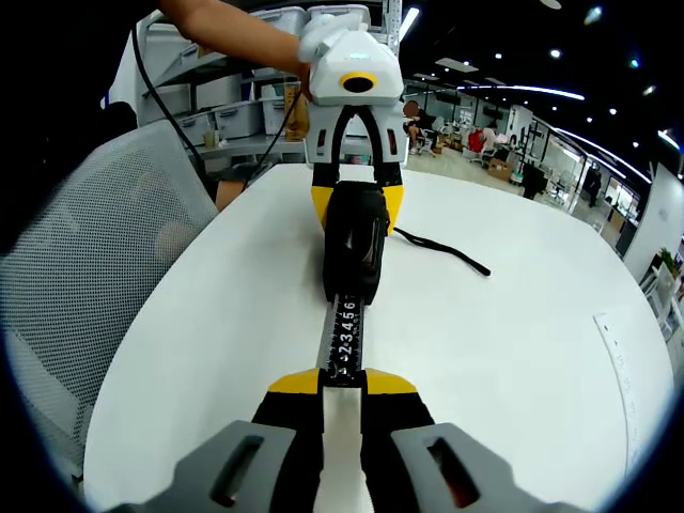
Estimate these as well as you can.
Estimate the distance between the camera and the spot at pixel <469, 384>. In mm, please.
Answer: The z-distance from the camera to the spot at pixel <469, 384> is 131 millimeters.
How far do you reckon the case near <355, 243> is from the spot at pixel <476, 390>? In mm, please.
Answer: A straight line from the case near <355, 243> to the spot at pixel <476, 390> would be 142 millimeters long.
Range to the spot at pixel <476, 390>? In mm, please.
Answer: From the viewpoint of this photo, the spot at pixel <476, 390> is 126 millimeters away.
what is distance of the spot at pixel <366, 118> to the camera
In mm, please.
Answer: The depth at the spot at pixel <366, 118> is 173 millimeters.
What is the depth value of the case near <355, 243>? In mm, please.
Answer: From the lens, the case near <355, 243> is about 157 millimeters away.
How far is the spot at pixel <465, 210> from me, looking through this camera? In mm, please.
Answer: Along the camera's viewing axis, the spot at pixel <465, 210> is 356 millimeters out.
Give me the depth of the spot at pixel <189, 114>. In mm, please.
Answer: By my estimate, the spot at pixel <189, 114> is 977 millimeters from the camera.
